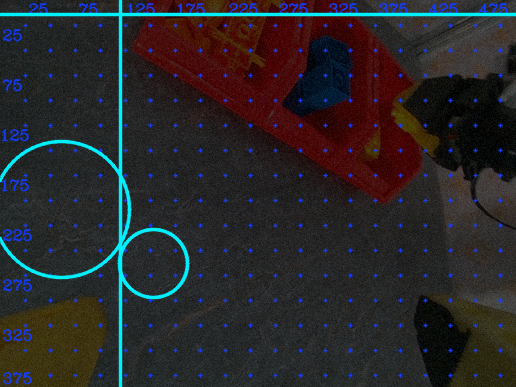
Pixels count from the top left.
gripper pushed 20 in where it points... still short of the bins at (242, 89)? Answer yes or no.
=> No.
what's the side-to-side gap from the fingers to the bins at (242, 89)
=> Left: 0.6 in.
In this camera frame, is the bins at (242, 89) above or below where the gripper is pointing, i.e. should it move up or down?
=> Up.
